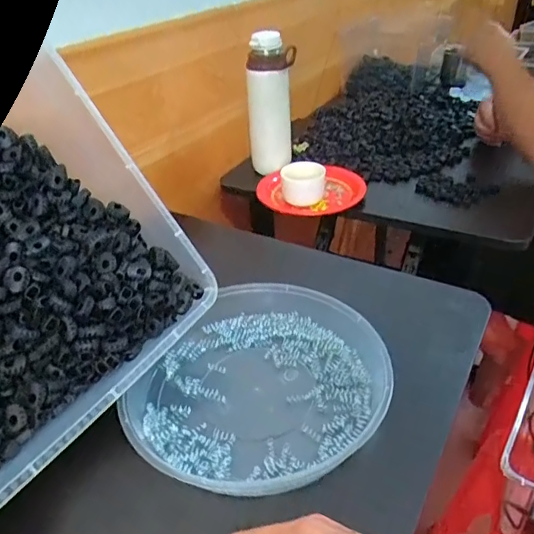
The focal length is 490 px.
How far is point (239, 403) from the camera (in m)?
0.426
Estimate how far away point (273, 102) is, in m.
0.759
